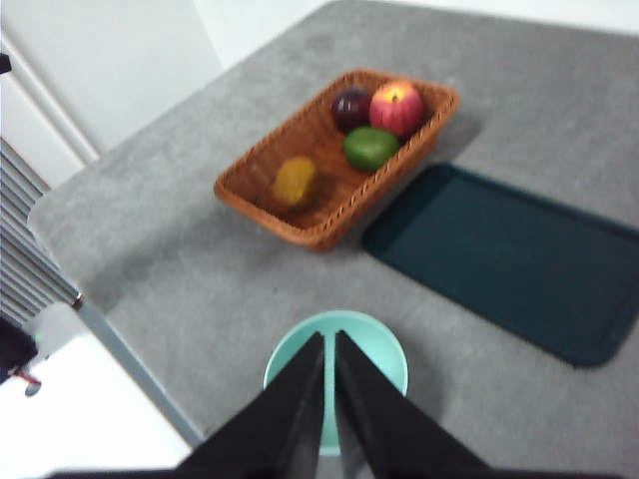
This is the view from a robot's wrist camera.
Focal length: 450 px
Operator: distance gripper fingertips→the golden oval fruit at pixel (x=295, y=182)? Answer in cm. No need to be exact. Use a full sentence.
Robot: The golden oval fruit at pixel (x=295, y=182) lies roughly 42 cm from the fingertips.
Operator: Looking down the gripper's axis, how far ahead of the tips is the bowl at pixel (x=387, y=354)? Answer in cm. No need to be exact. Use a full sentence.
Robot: The forward offset of the bowl at pixel (x=387, y=354) from the gripper's fingertips along the gripper's axis is 22 cm.
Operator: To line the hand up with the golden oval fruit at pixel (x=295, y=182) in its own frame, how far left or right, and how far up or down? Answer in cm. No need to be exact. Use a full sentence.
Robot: In the gripper frame, pointing the fingers straight at the golden oval fruit at pixel (x=295, y=182) calls for a shift of 4 cm left and 6 cm down.
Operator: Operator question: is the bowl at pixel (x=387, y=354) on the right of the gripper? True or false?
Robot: True
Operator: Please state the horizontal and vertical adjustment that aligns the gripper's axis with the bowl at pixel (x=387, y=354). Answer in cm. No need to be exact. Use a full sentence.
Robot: The in-plane displacement from the gripper axis to the bowl at pixel (x=387, y=354) amounts to 5 cm right and 16 cm down.
